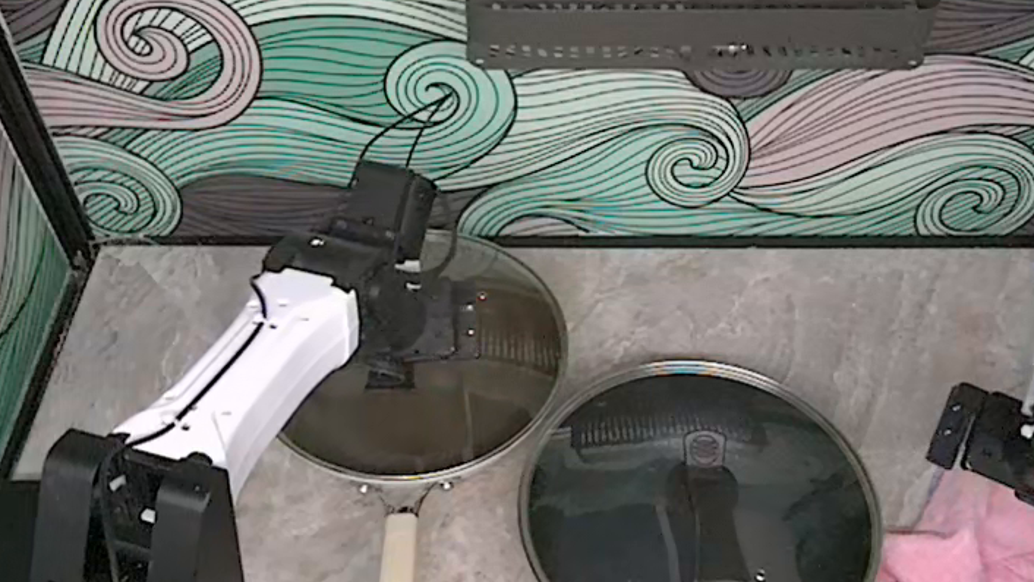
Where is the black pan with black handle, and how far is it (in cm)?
(697, 527), 106.2 cm
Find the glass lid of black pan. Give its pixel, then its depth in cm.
(699, 522), 106.2 cm
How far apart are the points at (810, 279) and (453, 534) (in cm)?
51.0
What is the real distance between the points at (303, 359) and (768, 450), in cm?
62.1
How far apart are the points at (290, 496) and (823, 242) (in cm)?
67.7
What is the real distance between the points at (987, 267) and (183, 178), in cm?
92.7
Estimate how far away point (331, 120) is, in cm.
116.3
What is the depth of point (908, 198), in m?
1.24
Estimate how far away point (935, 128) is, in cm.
116.6
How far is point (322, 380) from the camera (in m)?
0.67
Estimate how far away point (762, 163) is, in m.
1.21
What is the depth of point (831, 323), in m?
1.17
